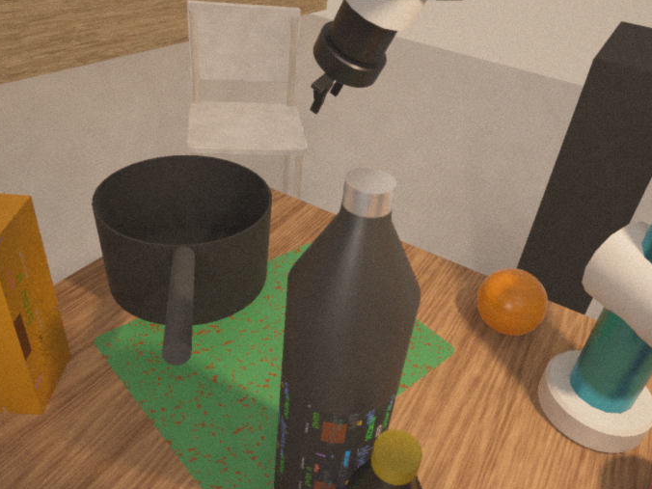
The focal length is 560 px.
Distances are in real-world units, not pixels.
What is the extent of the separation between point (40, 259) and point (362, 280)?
0.328m

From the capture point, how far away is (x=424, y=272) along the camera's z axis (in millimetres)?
766

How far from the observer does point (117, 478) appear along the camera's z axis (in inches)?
19.37

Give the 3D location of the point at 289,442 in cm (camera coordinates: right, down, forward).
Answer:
(-2.7, 14.8, 42.0)

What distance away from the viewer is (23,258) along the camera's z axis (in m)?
0.475

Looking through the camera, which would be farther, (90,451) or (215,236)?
(215,236)

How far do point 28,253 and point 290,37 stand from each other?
189.8 centimetres

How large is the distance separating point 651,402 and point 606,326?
12.1 centimetres

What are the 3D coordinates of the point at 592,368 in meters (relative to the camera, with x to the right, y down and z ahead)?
(0.261, 0.122, 0.541)

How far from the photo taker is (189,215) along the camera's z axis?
2.562ft

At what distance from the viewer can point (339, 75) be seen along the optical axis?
57.1 centimetres

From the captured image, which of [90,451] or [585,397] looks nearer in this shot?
[90,451]

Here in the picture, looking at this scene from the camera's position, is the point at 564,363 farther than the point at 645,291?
Yes

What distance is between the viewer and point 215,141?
203.3 cm

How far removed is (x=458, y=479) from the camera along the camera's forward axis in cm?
51.7

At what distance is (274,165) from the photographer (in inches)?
113.58

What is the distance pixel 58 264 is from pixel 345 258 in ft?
6.721
